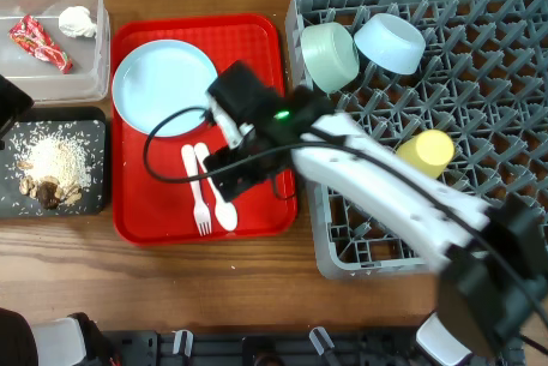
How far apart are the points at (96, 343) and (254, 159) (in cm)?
31.5
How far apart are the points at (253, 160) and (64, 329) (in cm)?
30.2
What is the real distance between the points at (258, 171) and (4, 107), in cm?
31.8
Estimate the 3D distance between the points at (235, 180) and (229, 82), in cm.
15.1
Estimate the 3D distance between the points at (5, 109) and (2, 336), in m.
0.32
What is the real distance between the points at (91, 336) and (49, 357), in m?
0.12
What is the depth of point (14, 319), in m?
0.46
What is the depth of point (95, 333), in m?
0.71
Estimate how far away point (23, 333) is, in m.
0.47
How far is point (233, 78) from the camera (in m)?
0.60
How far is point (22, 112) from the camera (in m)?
0.68
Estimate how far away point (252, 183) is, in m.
0.71
